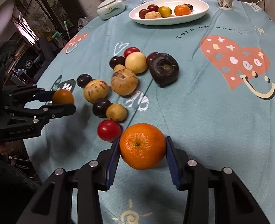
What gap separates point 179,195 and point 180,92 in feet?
0.442

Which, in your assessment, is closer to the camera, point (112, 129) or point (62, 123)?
point (112, 129)

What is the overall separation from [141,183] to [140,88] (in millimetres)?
138

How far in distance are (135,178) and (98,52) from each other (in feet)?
1.010

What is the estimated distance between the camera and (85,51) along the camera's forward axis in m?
0.330

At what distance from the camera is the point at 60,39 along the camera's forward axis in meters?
1.595

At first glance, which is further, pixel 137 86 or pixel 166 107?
pixel 137 86

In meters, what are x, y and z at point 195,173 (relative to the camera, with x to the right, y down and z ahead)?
(0.035, 0.038, 0.062)

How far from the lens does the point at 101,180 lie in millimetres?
64

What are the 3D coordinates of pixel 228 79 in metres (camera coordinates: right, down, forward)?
(0.139, -0.049, 0.146)

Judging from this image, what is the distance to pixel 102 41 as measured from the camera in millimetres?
319

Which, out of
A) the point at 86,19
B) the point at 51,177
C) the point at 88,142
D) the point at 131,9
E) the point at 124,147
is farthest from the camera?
the point at 86,19

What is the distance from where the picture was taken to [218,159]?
0.366 ft

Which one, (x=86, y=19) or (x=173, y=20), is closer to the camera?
(x=173, y=20)

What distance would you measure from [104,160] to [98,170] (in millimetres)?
10

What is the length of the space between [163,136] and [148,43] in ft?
0.708

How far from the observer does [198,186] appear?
0.051m

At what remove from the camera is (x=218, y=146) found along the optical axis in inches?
4.66

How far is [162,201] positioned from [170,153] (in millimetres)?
74

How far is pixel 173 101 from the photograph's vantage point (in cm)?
16.5

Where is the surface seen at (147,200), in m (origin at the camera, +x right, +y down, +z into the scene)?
(0.011, 0.104, 0.117)

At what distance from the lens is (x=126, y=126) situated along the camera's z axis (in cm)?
17.2

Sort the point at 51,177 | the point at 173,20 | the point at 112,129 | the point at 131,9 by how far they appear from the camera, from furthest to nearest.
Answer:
the point at 131,9 → the point at 173,20 → the point at 112,129 → the point at 51,177
